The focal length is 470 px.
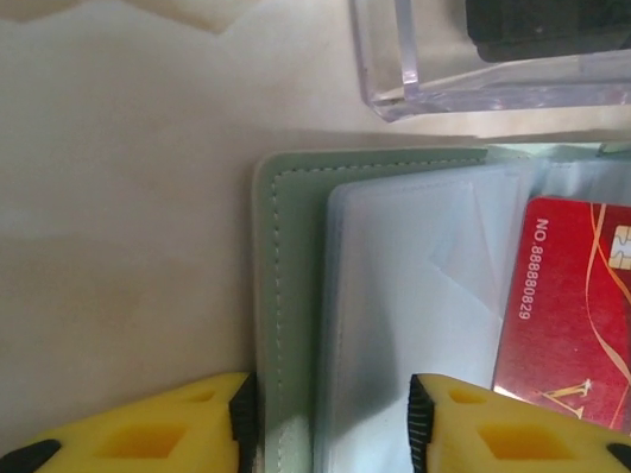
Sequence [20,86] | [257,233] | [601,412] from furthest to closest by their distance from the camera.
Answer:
[601,412]
[257,233]
[20,86]

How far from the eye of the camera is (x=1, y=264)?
0.223 feet

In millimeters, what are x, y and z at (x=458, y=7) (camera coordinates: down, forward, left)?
(-48, 95, -30)

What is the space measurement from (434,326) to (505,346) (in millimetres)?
32

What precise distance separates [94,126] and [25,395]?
0.043m

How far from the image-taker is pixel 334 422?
3.86 inches

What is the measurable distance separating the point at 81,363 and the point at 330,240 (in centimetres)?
4.7

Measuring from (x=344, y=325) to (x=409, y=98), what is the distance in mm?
48

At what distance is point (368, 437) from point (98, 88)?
8.8 centimetres

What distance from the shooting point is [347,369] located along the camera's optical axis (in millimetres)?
96

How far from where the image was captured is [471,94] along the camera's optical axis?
0.100m

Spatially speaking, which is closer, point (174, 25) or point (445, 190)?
point (174, 25)

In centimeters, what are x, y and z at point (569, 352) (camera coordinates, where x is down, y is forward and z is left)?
(3.1, 12.3, -6.8)

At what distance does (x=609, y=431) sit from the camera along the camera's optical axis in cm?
6.6

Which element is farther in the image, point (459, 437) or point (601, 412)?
point (601, 412)

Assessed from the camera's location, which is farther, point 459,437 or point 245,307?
point 245,307

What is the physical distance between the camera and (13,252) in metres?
0.068

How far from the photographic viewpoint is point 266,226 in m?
0.085

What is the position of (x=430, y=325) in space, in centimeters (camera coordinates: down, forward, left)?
(2.0, 10.7, -2.7)

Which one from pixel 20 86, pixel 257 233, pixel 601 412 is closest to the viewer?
pixel 20 86

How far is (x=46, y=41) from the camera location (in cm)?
6.3

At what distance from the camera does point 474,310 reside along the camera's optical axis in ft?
0.380
